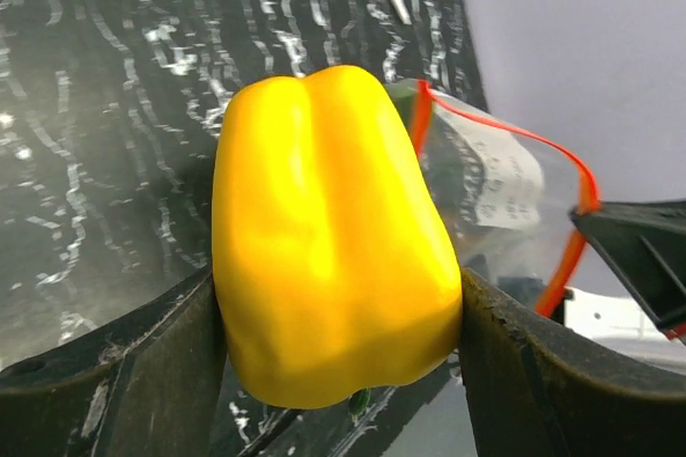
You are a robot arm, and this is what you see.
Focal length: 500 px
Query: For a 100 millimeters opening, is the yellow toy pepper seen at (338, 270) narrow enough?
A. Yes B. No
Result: A. Yes
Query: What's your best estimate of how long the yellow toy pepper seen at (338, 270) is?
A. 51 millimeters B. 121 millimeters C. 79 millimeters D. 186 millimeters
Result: C. 79 millimeters
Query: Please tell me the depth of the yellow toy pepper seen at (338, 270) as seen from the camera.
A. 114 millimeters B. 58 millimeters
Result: A. 114 millimeters
